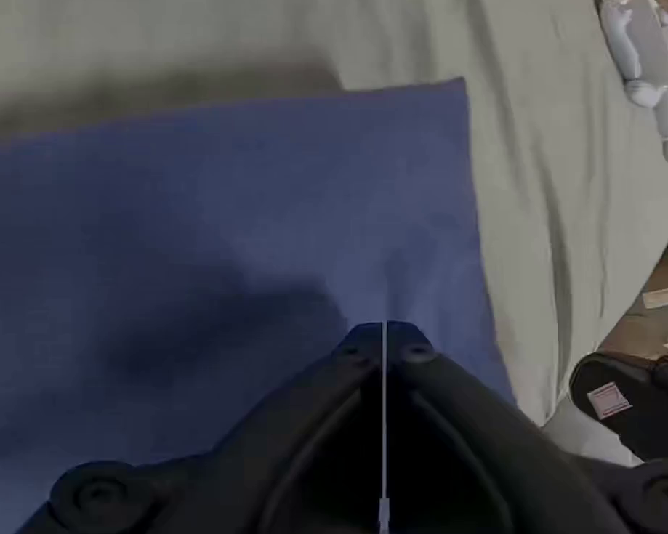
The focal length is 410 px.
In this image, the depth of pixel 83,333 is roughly 124 millimetres.
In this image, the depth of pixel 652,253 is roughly 429 millimetres.
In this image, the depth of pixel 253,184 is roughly 161 millimetres.
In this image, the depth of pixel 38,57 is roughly 108 millimetres.
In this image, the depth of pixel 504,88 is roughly 243 millimetres.
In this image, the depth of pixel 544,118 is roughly 276 millimetres.
